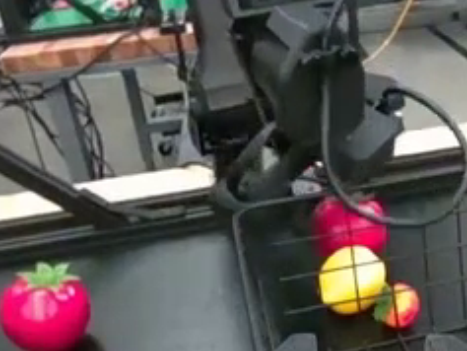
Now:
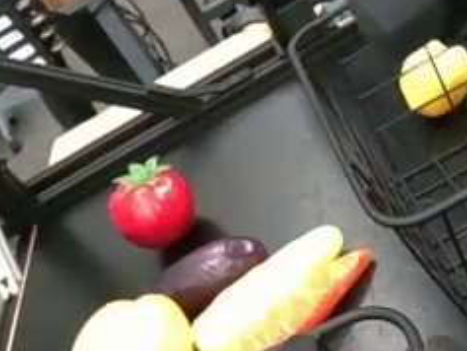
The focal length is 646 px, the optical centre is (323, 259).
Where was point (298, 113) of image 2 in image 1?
[217, 265]
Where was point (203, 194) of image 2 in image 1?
[100, 313]
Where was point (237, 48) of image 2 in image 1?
[176, 182]
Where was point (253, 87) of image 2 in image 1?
[181, 225]
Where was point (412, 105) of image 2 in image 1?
[326, 300]
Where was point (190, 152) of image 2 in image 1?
[99, 266]
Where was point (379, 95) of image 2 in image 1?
[299, 282]
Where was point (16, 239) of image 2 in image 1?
out of view
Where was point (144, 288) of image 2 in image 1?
out of view
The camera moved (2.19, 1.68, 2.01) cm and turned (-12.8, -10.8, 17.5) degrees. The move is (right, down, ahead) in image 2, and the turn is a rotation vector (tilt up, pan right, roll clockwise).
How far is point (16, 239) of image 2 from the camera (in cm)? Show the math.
Match in image 1: out of view, so can't triangulate
Depth by eye: about 69.4 cm
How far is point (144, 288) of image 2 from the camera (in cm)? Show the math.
Match in image 1: out of view, so can't triangulate
Depth by eye: about 53.0 cm
